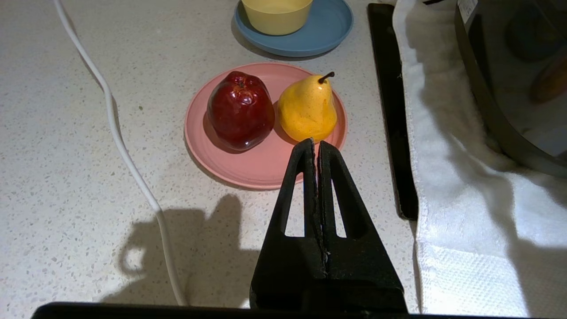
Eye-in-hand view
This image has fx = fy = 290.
The red apple sits 28.8 centimetres from the camera.
From the viewpoint of this photo, the pink plate is 33.2 centimetres away.
The real-world width of the red apple is close to 6.8 centimetres.
